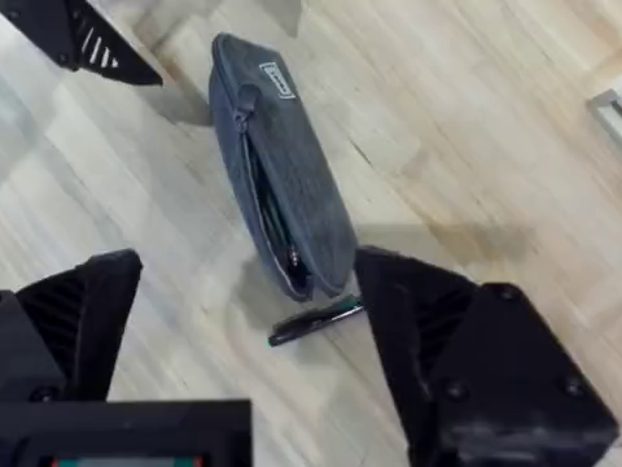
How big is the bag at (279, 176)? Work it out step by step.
Actual span ≈ 22.7 cm
Edge pixels: (221, 33), (328, 294)
Apparent span = √((328 − 221)² + (294 − 33)²) = 282 px
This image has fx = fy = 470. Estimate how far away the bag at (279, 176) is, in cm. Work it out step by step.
Distance = focal length × actual span / apparent span = 470 × 22.7 / 282 = 37.8 cm
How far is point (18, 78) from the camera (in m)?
0.496
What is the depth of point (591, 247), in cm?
40.3
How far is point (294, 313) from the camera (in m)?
0.449
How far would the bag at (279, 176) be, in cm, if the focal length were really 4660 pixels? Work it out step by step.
Distance = focal length × actual span / apparent span = 4660 × 22.7 / 282 = 375.1 cm
